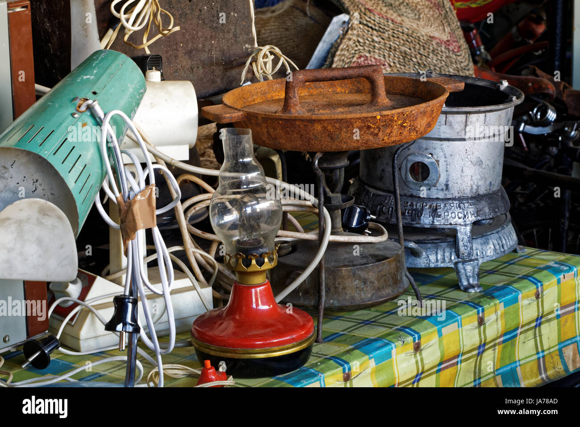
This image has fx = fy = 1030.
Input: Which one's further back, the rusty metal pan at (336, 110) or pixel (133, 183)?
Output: the rusty metal pan at (336, 110)
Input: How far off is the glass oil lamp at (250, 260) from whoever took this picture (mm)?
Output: 1154 mm
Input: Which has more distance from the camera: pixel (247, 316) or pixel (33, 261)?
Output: pixel (247, 316)
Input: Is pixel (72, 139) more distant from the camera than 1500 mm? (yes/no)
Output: no
